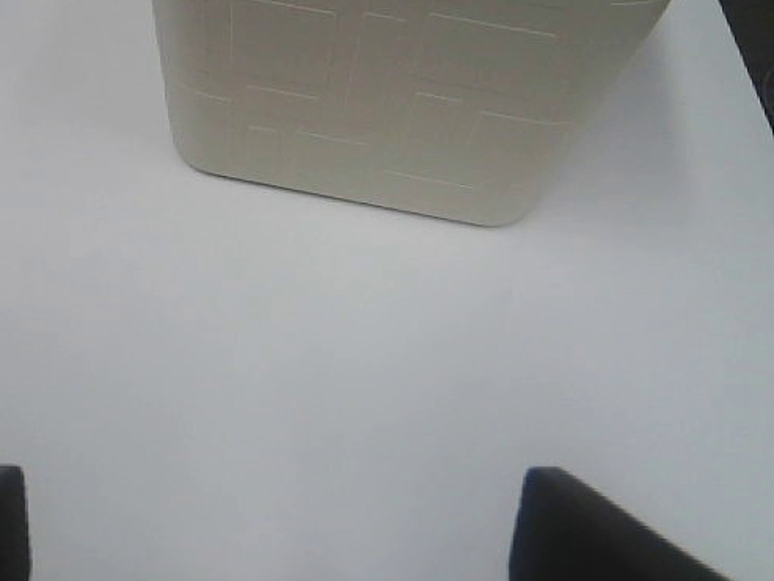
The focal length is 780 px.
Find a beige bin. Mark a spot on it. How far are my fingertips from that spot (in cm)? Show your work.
Where the fingertips would meet: at (273, 522), depth ≈ 12.0 cm
Beige bin: at (397, 79), depth ≈ 30.9 cm
Ahead = object depth - fingertip depth = 30.9 - 12.0 = 18.9 cm
Right of the fingertips ≈ 4.9 cm
Down from the fingertips ≈ -12.5 cm
Straight-line distance = sqrt(ahead^2 + right^2 + down^2) = sqrt(18.9^2 + 4.9^2 + (-12.5)^2) = 23.2 cm
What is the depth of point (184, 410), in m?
0.317
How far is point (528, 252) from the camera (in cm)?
38.3
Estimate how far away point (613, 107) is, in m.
0.455
